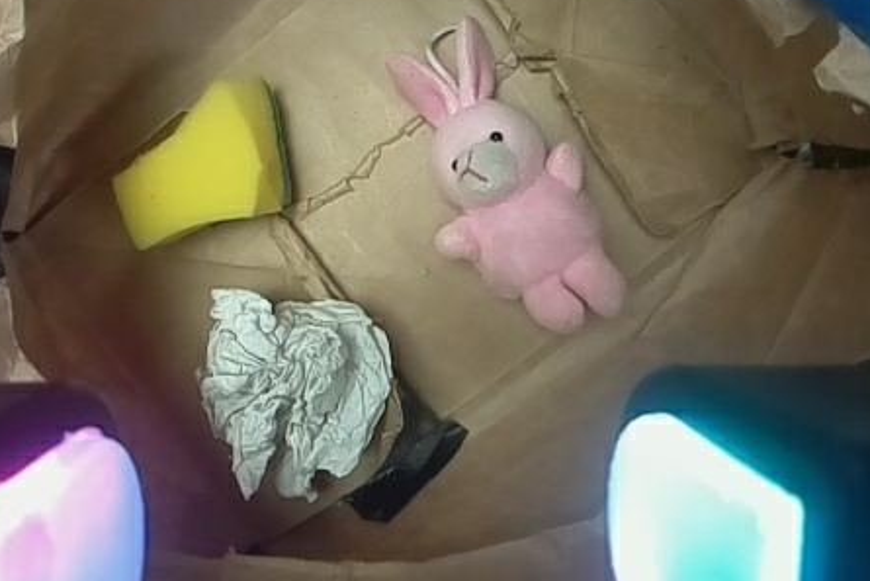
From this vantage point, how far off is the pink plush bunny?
20.4 cm
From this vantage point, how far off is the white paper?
20.3 cm
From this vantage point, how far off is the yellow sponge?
20.8 cm
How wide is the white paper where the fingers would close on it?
6.0 cm
